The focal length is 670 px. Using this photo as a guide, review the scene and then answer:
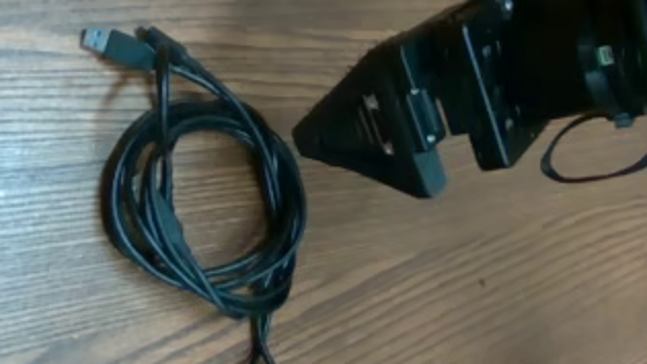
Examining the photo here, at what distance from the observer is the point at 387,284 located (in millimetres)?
463

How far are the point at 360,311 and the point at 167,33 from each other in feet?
0.706

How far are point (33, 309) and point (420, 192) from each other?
199 millimetres

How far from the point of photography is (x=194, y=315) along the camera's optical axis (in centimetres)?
37.7

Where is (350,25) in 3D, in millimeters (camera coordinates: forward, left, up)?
(479, -19, 110)

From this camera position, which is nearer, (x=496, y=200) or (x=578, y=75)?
(x=578, y=75)

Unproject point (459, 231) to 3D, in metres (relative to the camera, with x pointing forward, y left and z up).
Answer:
(0.512, -0.104, -0.038)

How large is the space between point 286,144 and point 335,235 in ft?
0.239

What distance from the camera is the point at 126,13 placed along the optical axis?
1.252ft

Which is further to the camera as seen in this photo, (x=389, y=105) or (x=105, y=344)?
(x=105, y=344)

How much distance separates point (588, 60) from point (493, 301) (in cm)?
29.6

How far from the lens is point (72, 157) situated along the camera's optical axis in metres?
0.352

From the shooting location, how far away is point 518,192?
56.0cm

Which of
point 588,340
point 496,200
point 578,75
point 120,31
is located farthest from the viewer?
point 588,340

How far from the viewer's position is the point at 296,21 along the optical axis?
1.481ft

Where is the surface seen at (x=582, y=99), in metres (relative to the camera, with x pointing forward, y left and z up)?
(0.275, -0.106, 0.033)

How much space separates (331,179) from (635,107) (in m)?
0.216

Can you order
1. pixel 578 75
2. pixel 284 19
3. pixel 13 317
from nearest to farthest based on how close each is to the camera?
pixel 578 75, pixel 13 317, pixel 284 19

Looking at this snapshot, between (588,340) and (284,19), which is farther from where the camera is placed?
(588,340)

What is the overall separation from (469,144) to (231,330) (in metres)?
0.251

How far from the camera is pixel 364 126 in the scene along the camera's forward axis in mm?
298

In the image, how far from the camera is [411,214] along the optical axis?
48.6 cm

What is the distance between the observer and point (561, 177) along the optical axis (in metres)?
0.595
